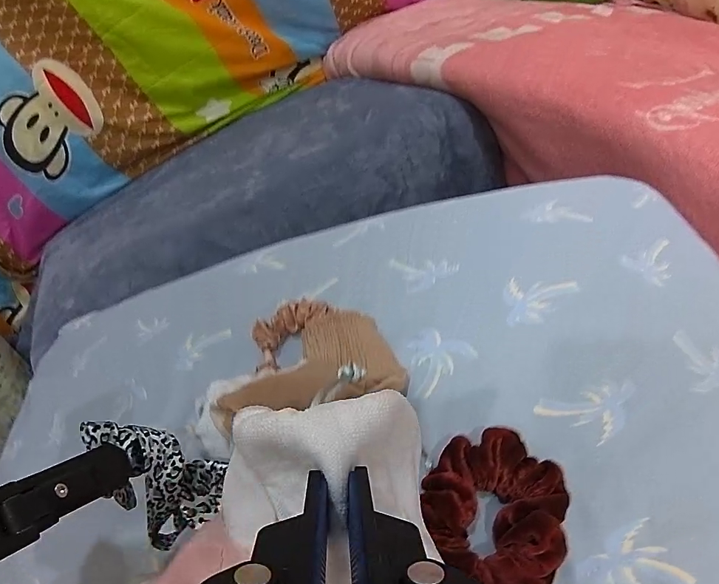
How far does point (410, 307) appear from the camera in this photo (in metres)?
0.31

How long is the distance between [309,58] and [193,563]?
0.94 m

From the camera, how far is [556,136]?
1.530ft

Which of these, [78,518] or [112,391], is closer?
[78,518]

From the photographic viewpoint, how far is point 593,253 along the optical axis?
0.973ft

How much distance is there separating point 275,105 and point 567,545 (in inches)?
35.06

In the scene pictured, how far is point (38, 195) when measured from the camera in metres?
0.68

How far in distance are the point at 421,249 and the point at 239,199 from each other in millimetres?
306

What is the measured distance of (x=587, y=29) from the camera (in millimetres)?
579

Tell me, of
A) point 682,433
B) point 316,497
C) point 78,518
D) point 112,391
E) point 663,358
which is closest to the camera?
point 316,497

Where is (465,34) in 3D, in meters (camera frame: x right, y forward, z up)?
(0.175, 0.662, 0.435)

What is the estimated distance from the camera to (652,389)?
209mm

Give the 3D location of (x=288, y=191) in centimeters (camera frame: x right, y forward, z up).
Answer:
(-8.8, 56.9, 13.0)

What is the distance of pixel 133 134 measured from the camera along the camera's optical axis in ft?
2.44

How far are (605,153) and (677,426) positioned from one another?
0.31 metres

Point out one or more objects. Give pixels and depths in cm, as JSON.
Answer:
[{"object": "maroon scrunchie", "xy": [498, 516], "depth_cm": 17.6}, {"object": "white sock", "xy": [329, 442], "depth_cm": 12.1}, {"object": "pink cloth", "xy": [196, 562], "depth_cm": 14.3}]

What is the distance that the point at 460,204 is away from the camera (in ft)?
1.26

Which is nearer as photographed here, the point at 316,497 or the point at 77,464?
the point at 316,497
